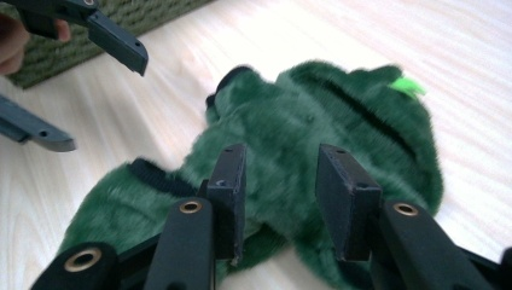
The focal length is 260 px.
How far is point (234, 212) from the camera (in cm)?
7.4
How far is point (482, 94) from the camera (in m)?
0.212
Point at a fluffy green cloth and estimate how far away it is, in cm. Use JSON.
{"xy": [327, 105], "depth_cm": 19.3}
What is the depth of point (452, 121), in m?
0.202
